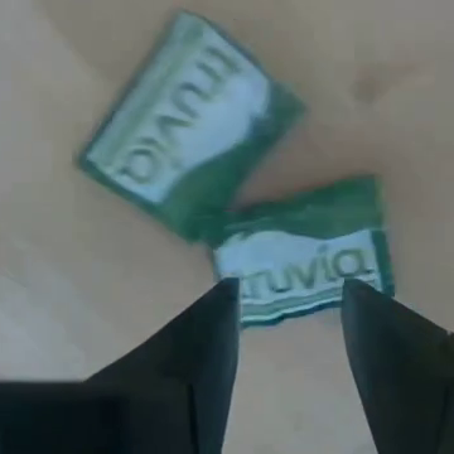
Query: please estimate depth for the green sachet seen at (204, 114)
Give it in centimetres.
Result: roughly 10.0 cm
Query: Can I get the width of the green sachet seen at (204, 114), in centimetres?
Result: roughly 3.7 cm
